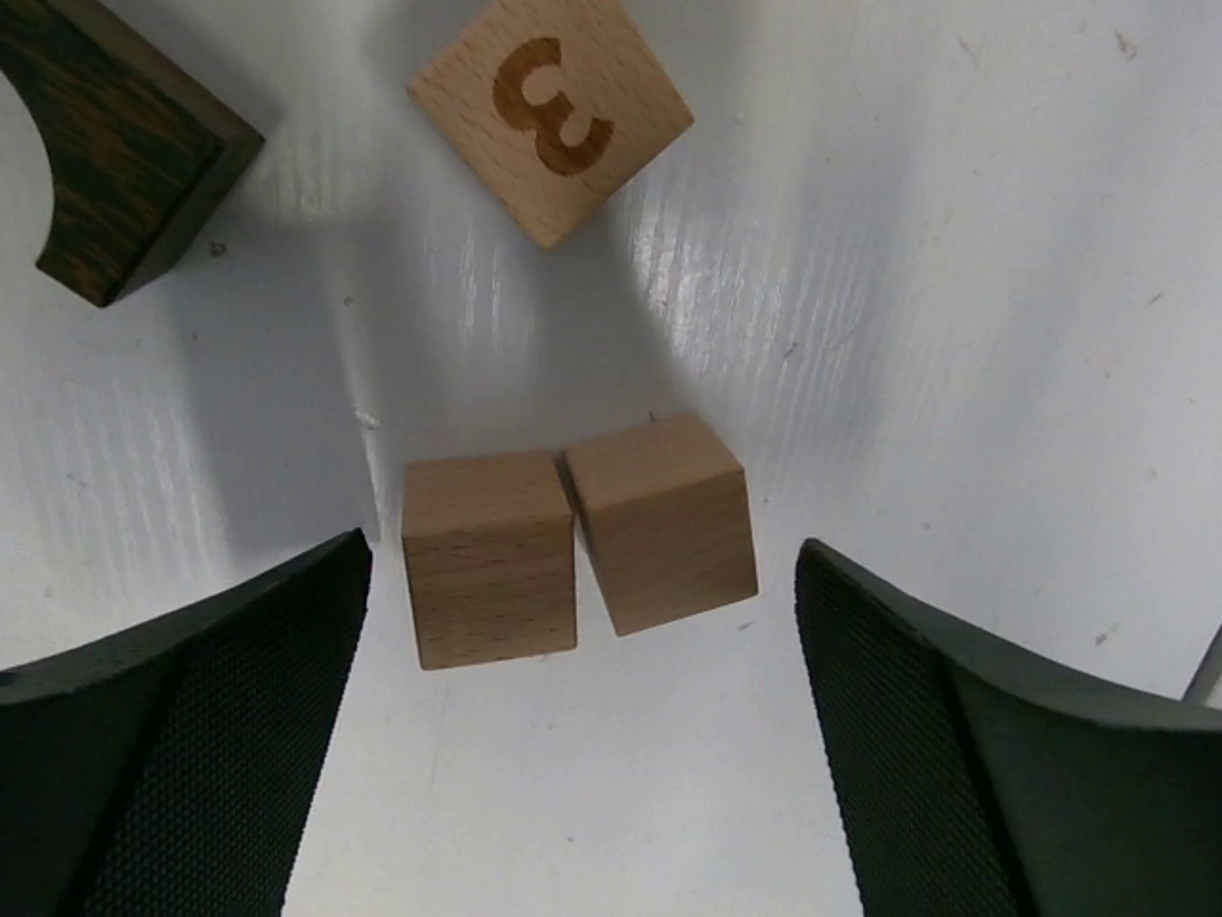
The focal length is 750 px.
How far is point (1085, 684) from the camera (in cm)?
7.9
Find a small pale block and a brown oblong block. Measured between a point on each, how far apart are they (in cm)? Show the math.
Small pale block: at (554, 96), depth ≈ 10.3 cm
Brown oblong block: at (489, 516), depth ≈ 13.1 cm
Offset in the image plane ≈ 6.2 cm
Depth offset = 13.1 - 10.3 = 2.8 cm
Straight-line distance = √(offset in the image plane² + depth offset²) = √(6.2² + 2.8²) = 6.8 cm
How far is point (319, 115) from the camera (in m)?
0.12
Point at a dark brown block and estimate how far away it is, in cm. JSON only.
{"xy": [146, 151], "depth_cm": 9.6}
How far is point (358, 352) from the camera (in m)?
0.14
